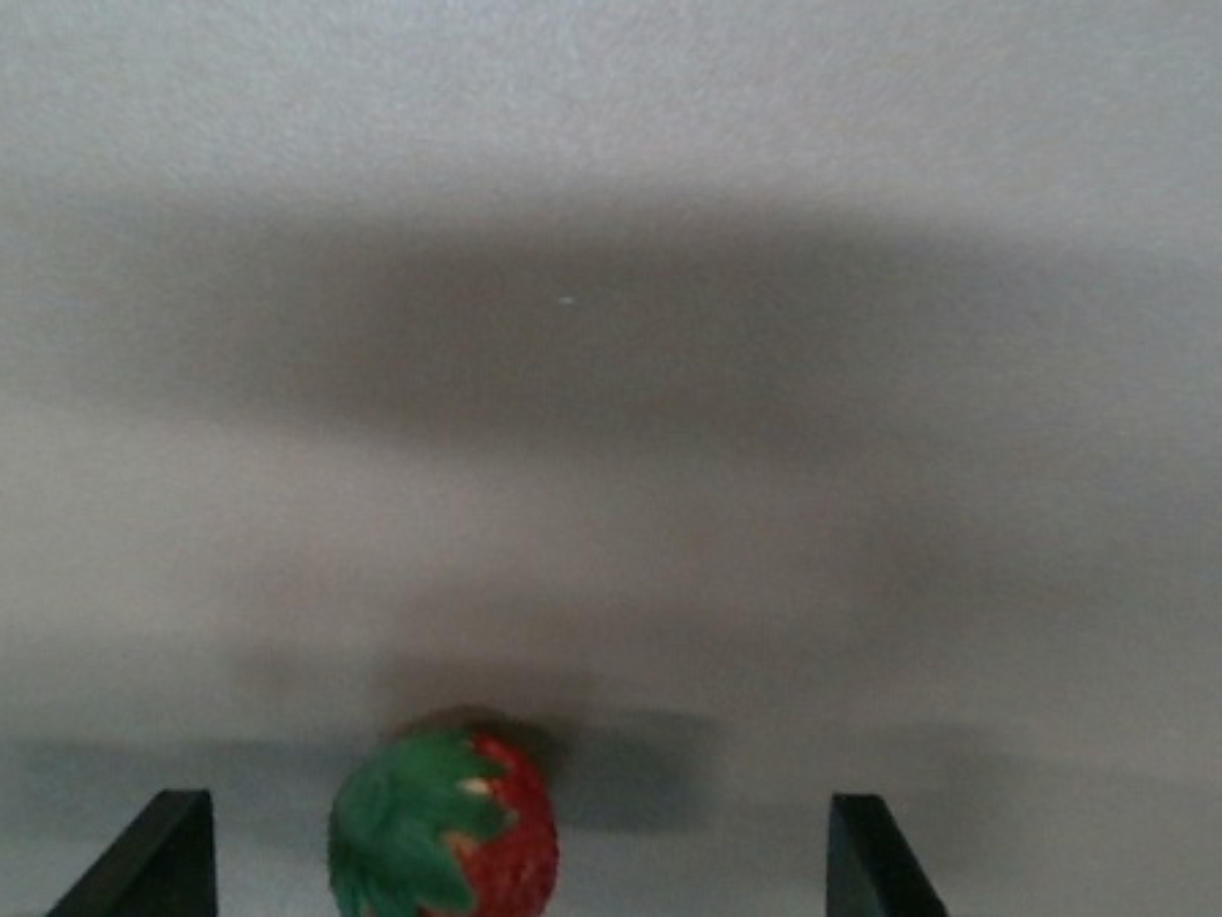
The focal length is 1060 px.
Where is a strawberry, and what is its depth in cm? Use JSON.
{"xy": [440, 850], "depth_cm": 14.0}
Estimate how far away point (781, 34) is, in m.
0.130
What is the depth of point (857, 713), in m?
0.159
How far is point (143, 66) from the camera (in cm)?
12.8
